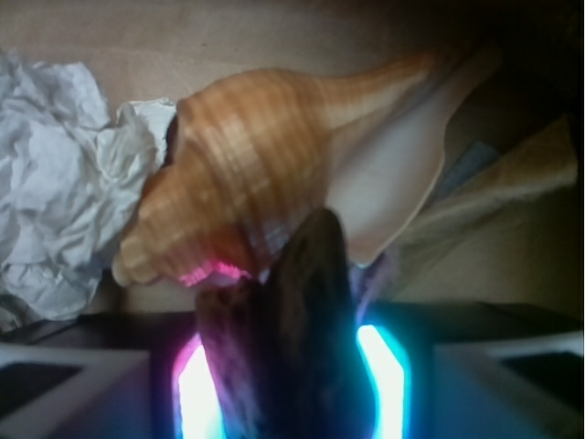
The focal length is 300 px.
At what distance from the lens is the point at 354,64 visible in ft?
0.196

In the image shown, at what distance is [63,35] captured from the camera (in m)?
0.056

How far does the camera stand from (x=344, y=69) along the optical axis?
2.35 inches
